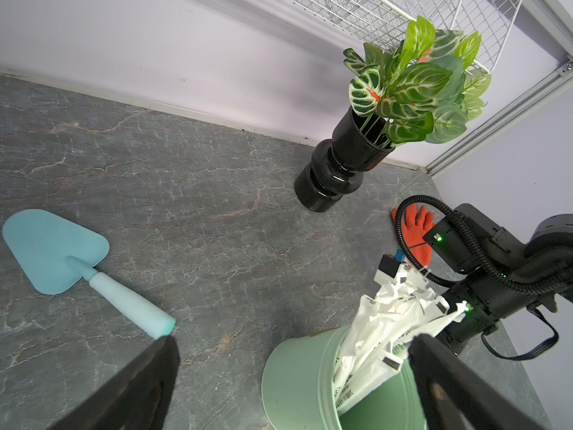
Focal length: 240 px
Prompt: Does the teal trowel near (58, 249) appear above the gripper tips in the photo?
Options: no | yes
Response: yes

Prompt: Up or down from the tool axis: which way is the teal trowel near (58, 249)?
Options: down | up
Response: down

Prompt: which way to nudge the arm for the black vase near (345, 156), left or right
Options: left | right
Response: right

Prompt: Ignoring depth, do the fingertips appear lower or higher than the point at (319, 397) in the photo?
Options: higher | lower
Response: higher

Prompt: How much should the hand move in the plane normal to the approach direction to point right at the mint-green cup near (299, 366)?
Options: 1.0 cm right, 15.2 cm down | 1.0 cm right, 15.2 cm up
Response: 1.0 cm right, 15.2 cm down

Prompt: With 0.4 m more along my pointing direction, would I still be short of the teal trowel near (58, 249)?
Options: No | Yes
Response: No

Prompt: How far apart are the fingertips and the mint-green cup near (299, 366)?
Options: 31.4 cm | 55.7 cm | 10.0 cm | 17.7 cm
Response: 17.7 cm

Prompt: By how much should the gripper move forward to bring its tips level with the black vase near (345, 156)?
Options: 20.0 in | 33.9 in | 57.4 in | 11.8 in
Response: 11.8 in

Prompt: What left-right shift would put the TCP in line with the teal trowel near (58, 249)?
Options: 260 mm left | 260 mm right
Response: 260 mm left

